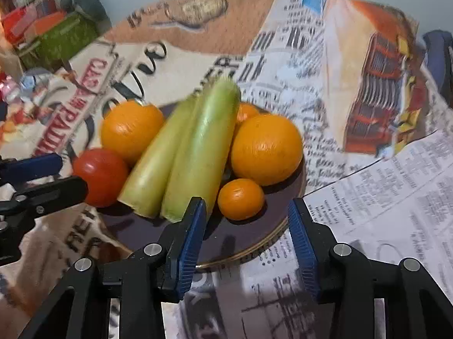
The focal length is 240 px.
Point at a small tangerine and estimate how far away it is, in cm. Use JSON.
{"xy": [241, 199], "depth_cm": 16.5}
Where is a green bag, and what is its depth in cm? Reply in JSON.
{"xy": [59, 34], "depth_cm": 96.9}
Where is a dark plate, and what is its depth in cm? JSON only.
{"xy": [252, 235], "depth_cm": 16.0}
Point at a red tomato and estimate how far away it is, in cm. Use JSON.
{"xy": [101, 177], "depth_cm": 15.6}
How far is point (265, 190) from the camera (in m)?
0.20
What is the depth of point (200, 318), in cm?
13.3
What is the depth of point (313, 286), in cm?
6.9
